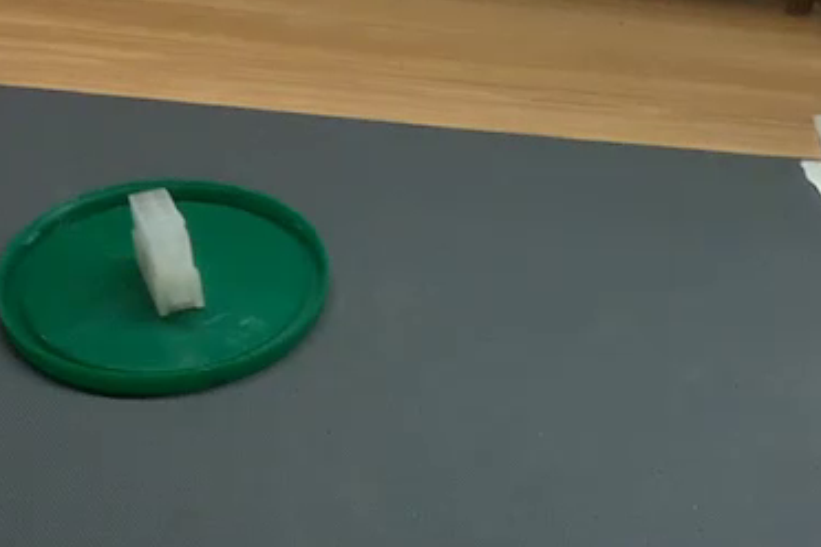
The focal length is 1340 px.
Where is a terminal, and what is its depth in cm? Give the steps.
Location: (162, 252)
Opposite edges: (148, 189), (180, 311)
Apparent span = √((180 − 148)² + (311 − 189)²) = 126 px
Physical span ≈ 3.5 cm
Distance = focal length × physical span / apparent span = 1340 × 3.5 / 126 = 37.2 cm
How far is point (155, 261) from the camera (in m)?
0.356
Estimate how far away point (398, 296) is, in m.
0.392
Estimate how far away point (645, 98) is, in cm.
49.8
